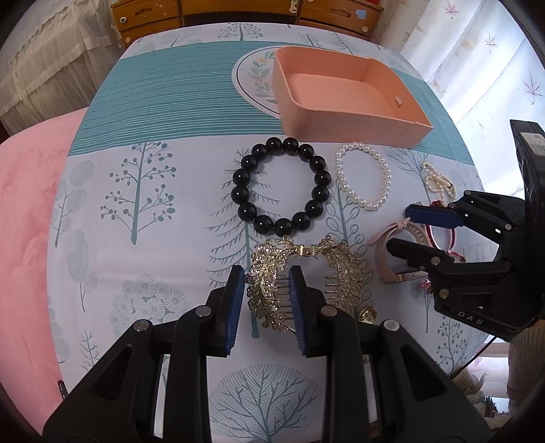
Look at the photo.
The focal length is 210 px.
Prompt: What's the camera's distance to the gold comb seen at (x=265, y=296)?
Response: It's about 13.1 cm away.

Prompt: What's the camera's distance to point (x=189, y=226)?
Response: It's about 17.6 cm away.

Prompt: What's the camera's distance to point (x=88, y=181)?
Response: It's about 17.8 cm away.

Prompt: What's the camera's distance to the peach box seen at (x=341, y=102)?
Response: It's about 24.7 cm away.

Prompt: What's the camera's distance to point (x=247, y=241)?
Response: It's about 17.8 cm away.

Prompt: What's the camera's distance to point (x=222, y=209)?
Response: It's about 18.5 cm away.

